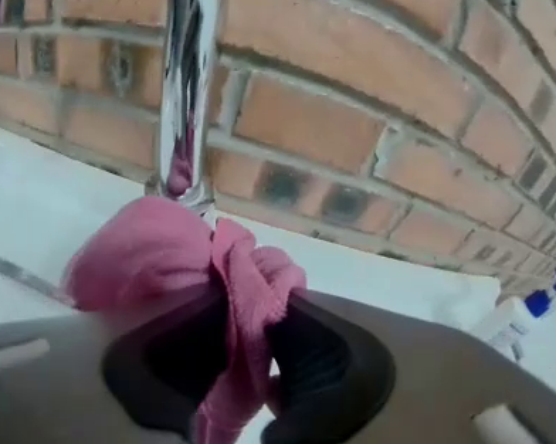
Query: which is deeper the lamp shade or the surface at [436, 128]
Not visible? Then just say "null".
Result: null
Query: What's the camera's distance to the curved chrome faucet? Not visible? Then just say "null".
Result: approx. 1.8 inches
